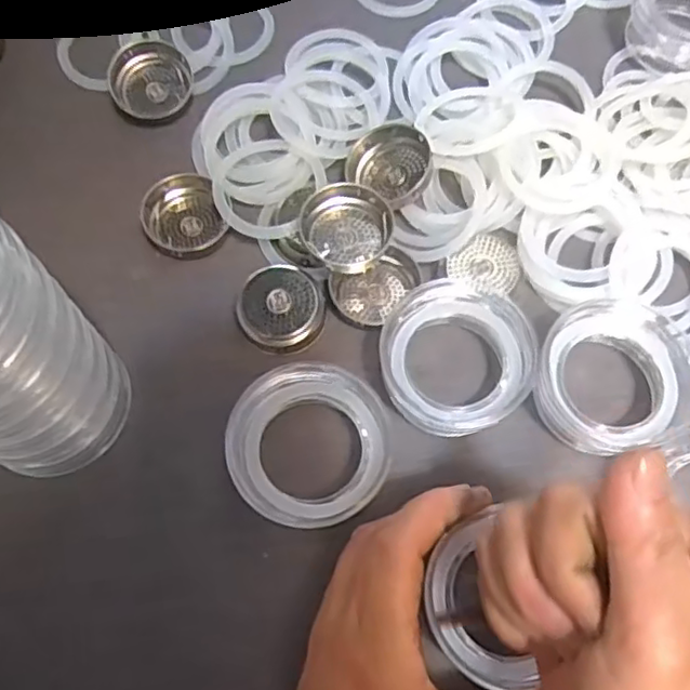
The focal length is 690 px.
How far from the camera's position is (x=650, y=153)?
36.2 cm

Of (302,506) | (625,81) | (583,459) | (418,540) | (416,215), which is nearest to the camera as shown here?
(418,540)

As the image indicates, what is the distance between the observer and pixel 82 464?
0.310 meters

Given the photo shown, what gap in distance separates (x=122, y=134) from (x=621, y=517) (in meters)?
0.324

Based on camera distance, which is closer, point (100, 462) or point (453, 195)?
point (100, 462)

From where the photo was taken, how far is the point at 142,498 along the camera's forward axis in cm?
30.9

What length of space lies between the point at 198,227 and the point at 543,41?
0.229 meters

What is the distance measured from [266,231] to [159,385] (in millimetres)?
94

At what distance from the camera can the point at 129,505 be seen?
30.6cm

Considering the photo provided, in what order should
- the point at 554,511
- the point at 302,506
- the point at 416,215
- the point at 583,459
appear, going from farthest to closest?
the point at 416,215 > the point at 583,459 > the point at 302,506 > the point at 554,511

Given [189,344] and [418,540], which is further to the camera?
[189,344]

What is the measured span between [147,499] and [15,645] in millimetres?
76

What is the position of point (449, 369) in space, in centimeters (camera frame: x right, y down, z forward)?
(5.1, 1.2, 33.4)

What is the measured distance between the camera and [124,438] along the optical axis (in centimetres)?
31.7

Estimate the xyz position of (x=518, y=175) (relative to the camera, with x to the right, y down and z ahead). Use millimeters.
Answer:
(87, -85, 344)

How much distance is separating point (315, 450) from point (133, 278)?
128 mm

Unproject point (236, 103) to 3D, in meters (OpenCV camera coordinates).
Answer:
(-0.061, -0.135, 0.383)

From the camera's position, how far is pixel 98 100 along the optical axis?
1.274 feet

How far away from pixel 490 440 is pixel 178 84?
26.0cm

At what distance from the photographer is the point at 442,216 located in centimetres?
35.7

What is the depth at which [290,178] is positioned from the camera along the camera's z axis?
1.202 feet

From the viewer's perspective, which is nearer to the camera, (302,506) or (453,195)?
(302,506)

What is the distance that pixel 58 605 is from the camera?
0.289 metres
